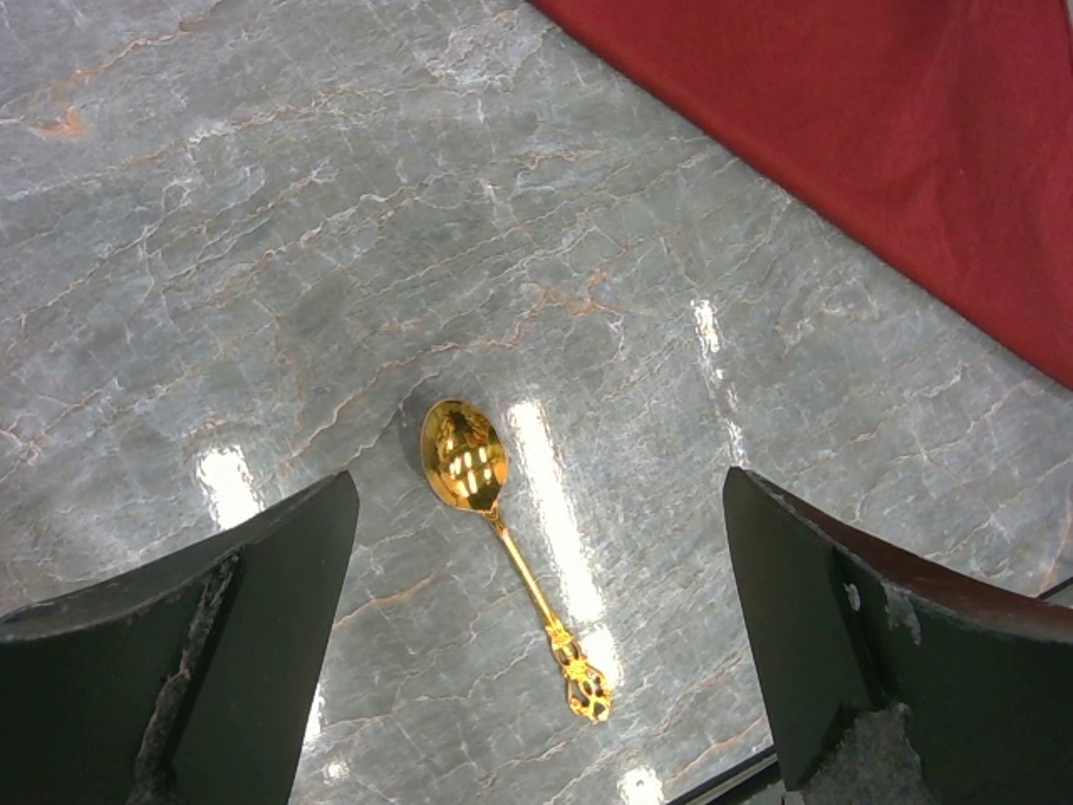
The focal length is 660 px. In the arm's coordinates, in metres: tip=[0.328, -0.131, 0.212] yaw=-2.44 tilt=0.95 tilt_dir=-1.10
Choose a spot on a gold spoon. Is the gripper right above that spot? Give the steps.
Gold spoon: at (463, 457)
Spot straight below the gripper: (434, 455)
Error right in the picture ~ 0.014 m
Error up in the picture ~ -0.001 m
Picture right, in the arm's axes = (cos(yaw), sin(yaw)) = (cos(-2.44), sin(-2.44)) = (-0.764, -0.645)
Picture up, in the arm's axes = (-sin(yaw), cos(yaw)) = (0.645, -0.764)
Move = error right * picture right + error up * picture up = 0.014 * (-0.764, -0.645) + (-0.001) * (0.645, -0.764) = (-0.011, -0.008) m
Target = tip + move = (0.328, -0.131) + (-0.011, -0.008) = (0.317, -0.139) m
Distance to move = sqrt((-0.011)**2 + (-0.008)**2) = 0.014 m
Lined up (within 0.02 m)? 0.014 < 0.02, so yes
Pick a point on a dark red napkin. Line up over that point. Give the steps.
Dark red napkin: at (914, 118)
Spot straight below the gripper: (434, 455)
Error right in the picture ~ 0.326 m
Error up in the picture ~ 0.218 m
Picture right, in the arm's axes = (cos(yaw), sin(yaw)) = (cos(-2.44), sin(-2.44)) = (-0.764, -0.645)
Picture up, in the arm's axes = (-sin(yaw), cos(yaw)) = (0.645, -0.764)
Move = error right * picture right + error up * picture up = 0.326 * (-0.764, -0.645) + 0.218 * (0.645, -0.764) = (-0.108, -0.377) m
Target = tip + move = (0.328, -0.131) + (-0.108, -0.377) = (0.220, -0.508) m
Distance to move = sqrt((-0.108)**2 + (-0.377)**2) = 0.392 m
Already lined up (within 0.02 m)? 0.392 >= 0.02, so no
